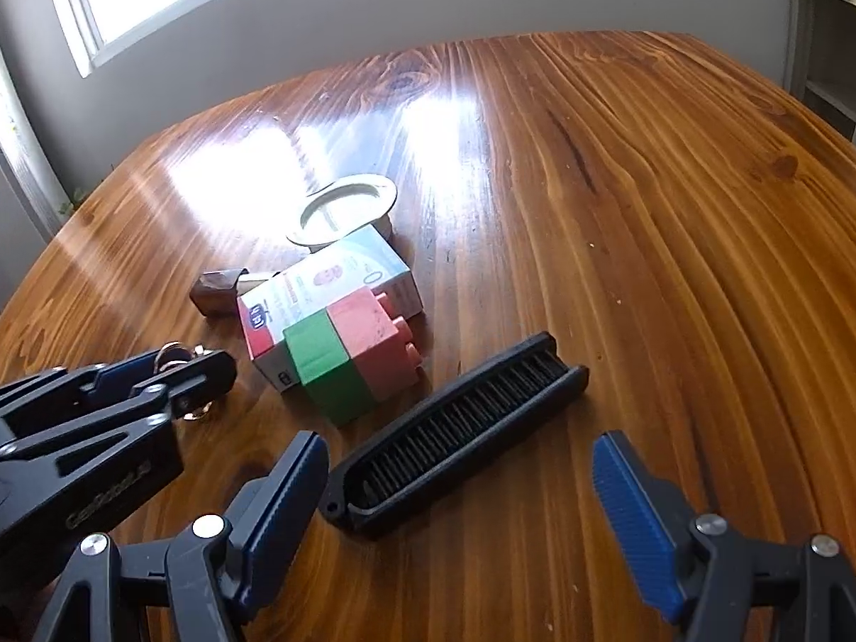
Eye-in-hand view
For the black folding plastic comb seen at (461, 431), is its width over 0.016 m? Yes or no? yes
